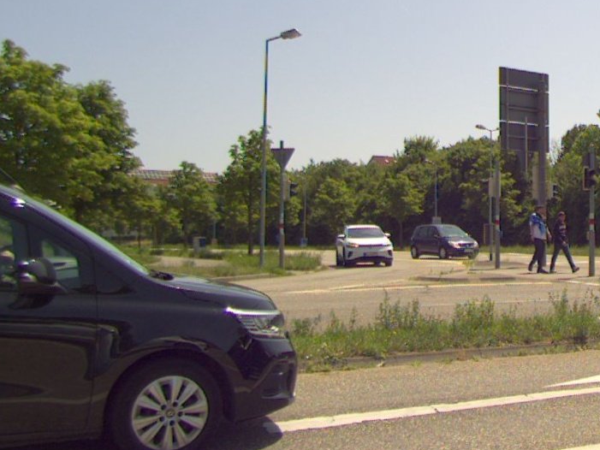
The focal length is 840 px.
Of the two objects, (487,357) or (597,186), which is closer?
(487,357)

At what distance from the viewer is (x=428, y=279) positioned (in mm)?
18881

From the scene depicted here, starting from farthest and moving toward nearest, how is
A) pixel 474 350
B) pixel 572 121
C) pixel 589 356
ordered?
pixel 572 121
pixel 474 350
pixel 589 356

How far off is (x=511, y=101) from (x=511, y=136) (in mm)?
1182

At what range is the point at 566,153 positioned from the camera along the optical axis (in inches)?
2739

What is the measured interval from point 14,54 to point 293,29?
9.93 meters

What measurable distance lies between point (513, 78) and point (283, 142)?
8.18 metres

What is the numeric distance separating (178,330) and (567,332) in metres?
5.54

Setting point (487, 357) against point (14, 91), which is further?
point (14, 91)

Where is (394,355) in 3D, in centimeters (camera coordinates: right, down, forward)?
(95, 127, 852)

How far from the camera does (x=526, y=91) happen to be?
2901cm

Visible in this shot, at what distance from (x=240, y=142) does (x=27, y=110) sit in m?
15.2

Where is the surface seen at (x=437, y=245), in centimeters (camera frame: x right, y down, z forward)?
(638, 93, 3878)

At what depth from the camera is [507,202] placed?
64157 mm

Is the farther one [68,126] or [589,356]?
[68,126]

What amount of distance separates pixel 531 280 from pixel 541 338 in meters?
9.75

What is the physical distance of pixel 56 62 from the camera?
1228 inches

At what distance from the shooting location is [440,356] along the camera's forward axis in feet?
28.3

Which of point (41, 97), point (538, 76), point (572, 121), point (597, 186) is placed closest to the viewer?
point (538, 76)

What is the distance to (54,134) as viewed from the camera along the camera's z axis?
30353 mm

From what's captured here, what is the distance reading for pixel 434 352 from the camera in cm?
884

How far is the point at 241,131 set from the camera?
44.3m

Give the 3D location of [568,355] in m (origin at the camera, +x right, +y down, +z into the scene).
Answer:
(2.79, 1.33, 8.48)
